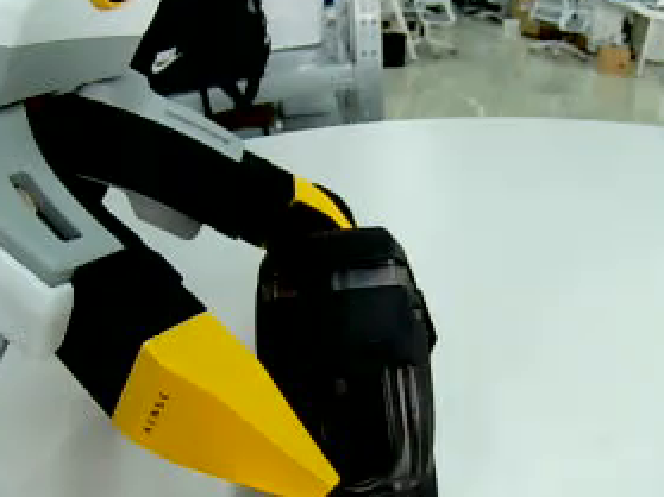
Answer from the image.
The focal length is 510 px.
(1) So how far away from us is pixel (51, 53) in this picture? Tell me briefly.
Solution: Along the camera's viewing axis, pixel (51, 53) is 4.4 inches out.
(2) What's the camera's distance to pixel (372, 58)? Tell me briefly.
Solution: By my estimate, pixel (372, 58) is 33.7 inches from the camera.
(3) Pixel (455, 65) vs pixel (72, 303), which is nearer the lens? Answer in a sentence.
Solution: Of pixel (455, 65) and pixel (72, 303), the shallower in depth is pixel (72, 303).
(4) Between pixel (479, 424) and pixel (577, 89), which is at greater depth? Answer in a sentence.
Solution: Depth comparison of pixel (479, 424) and pixel (577, 89): the farther is pixel (577, 89).
